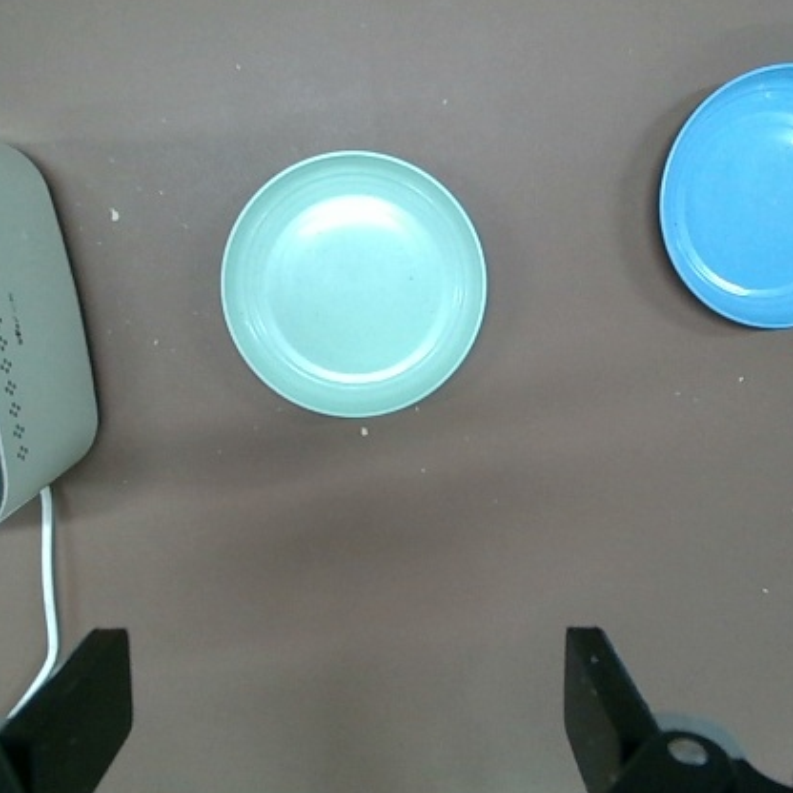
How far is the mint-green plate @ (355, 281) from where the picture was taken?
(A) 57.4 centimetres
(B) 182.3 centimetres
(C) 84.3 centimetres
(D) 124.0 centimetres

A

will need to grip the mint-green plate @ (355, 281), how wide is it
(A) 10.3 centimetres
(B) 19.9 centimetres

B

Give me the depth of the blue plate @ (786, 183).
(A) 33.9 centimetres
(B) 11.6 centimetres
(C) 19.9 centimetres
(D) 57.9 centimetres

D

